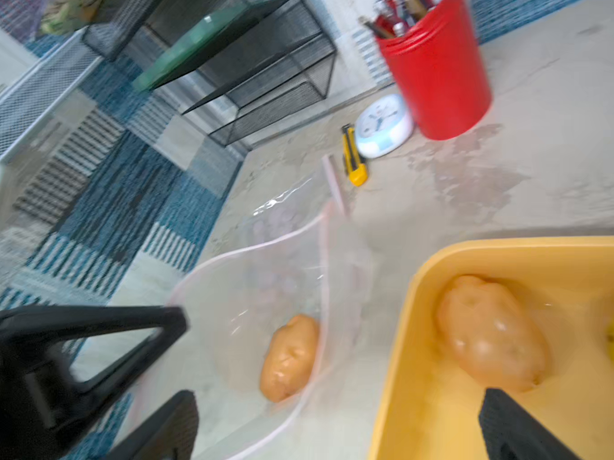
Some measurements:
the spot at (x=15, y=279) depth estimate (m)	0.571
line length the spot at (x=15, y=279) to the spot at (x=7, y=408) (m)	0.559
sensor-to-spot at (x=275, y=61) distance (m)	0.661
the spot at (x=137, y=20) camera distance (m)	0.524
